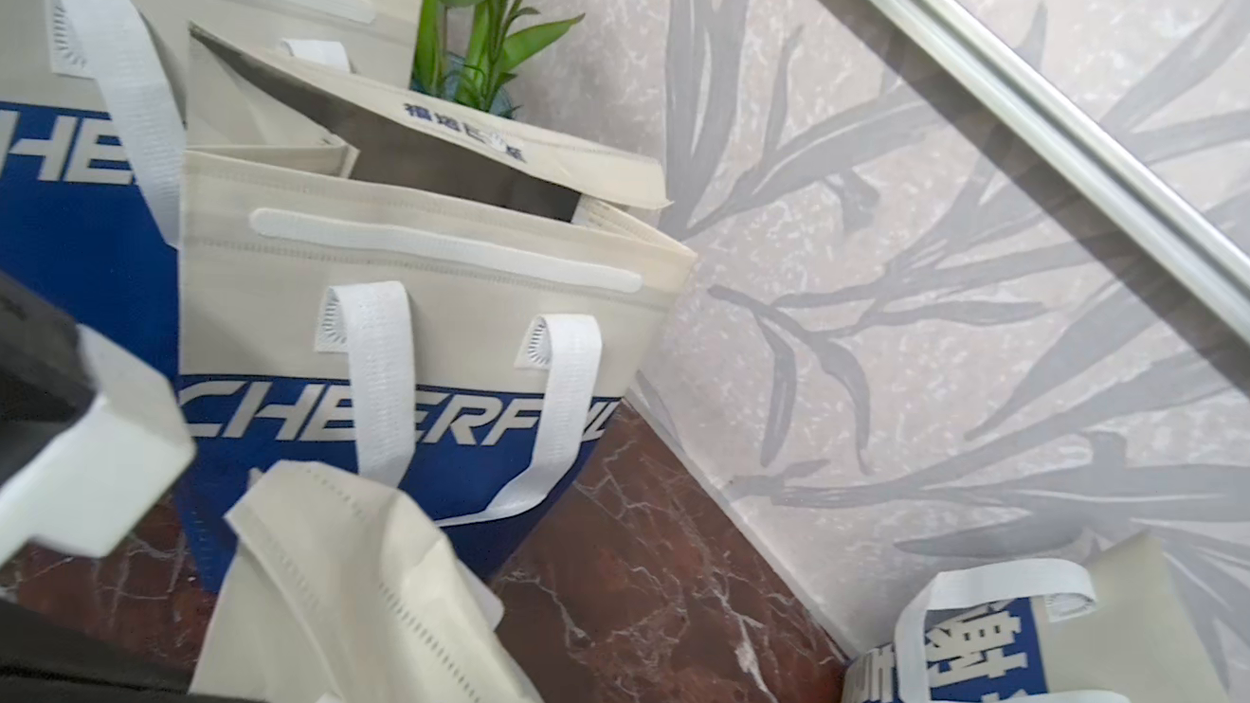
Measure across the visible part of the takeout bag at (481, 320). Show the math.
True size ≈ 19.3 cm
Edge pixels: (181, 307), (660, 329)
Size in the image = √((660 − 181)² + (329 − 307)²) = 480 px
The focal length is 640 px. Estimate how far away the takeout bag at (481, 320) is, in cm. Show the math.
Distance = focal length × true size / size in the image = 640 × 19.3 / 480 = 25.7 cm
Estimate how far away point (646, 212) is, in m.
0.31
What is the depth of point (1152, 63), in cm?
39.8
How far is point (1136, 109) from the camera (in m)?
0.41
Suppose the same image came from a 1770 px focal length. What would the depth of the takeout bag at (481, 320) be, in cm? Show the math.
Distance = focal length × true size / size in the image = 1770 × 19.3 / 480 = 71.2 cm
